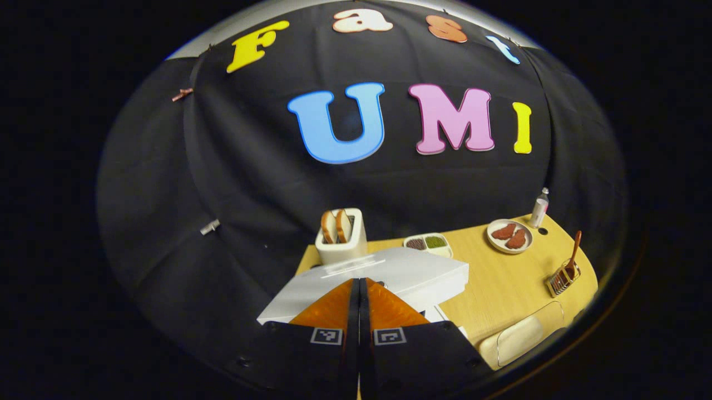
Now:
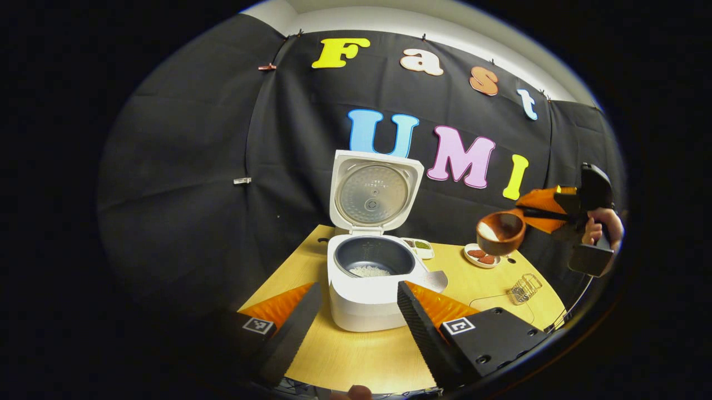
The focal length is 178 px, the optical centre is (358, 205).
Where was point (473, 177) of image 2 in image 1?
[476, 139]
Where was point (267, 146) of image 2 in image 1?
[217, 178]
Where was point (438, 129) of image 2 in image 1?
[413, 89]
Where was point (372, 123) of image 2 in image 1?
[323, 107]
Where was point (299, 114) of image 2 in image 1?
[233, 129]
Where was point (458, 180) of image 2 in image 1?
[458, 147]
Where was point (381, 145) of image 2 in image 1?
[344, 130]
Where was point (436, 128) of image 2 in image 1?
[411, 88]
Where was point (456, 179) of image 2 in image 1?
[456, 146]
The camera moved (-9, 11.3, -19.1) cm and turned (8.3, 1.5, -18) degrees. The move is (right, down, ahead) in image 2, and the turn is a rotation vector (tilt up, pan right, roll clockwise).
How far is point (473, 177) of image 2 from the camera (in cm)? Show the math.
Same point in image 1: (476, 139)
Lens distortion: too large to triangulate
Depth by eye ≈ 76.1 cm
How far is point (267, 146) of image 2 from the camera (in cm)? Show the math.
Same point in image 1: (217, 178)
Lens distortion: too large to triangulate
Depth by eye ≈ 77.4 cm
